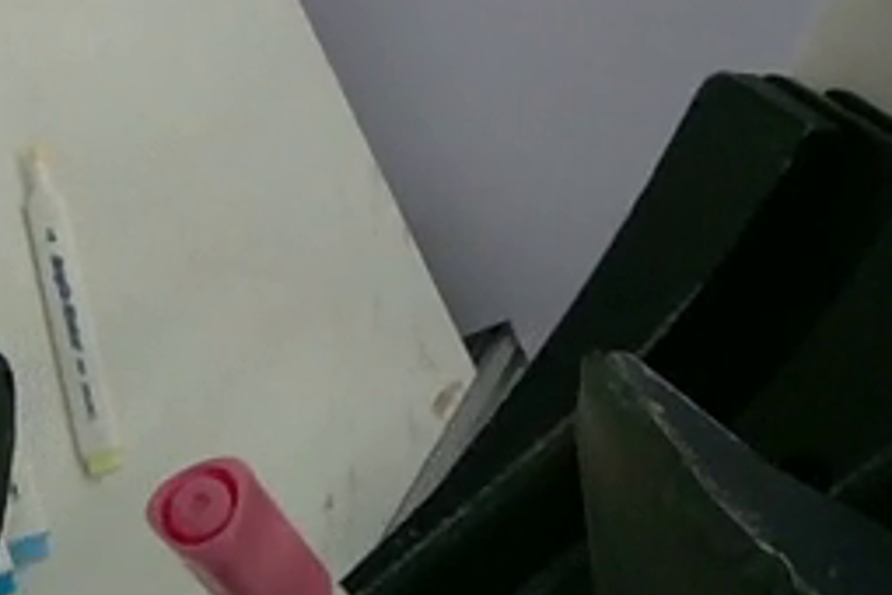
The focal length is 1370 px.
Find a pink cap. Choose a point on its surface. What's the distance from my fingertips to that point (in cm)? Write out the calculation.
Where the fingertips would meet: at (313, 379), depth ≈ 14.8 cm
Pink cap: at (222, 526), depth ≈ 14.6 cm
Forward = object depth − fingertip depth = 14.6 − 14.8 = -0.2 cm
Right of the fingertips ≈ -1.0 cm
Down from the fingertips ≈ 1.5 cm
Total distance = √(forward² + right² + down²) = √((-0.2)² + (-1.0)² + 1.5²) = 1.8 cm
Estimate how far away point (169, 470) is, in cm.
47.0
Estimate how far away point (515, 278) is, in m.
0.780
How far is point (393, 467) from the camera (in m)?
0.616
